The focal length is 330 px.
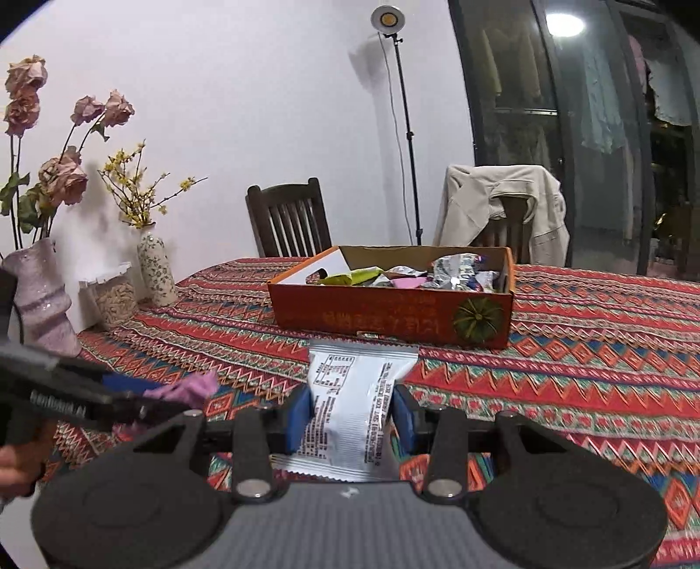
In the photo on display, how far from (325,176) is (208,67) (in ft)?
2.524

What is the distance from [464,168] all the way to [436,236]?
0.327 m

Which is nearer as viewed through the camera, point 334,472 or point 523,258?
point 334,472

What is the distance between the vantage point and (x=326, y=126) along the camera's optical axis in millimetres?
1382

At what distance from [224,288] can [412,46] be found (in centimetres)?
190.1

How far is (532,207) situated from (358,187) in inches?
38.10

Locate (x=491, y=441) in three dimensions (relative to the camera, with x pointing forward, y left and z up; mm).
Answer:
(87, -42, -38)

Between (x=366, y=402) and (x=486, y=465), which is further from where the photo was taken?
(x=486, y=465)

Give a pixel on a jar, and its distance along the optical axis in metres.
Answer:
(114, 298), 0.567 metres

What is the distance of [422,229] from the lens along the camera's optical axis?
6.351 ft

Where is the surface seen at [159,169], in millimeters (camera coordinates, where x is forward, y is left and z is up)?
(715, 532, 403)

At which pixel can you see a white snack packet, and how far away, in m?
(355,407), 0.126 m

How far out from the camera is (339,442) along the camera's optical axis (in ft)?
0.403

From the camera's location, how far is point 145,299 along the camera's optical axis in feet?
2.341

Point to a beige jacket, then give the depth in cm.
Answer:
[481, 187], 116.9 cm

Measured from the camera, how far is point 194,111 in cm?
76.6

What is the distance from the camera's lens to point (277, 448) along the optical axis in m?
0.092

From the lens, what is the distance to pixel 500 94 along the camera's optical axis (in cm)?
153.5

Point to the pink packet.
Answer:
(188, 390)

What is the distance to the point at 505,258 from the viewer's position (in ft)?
1.635

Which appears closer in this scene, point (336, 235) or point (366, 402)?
point (366, 402)
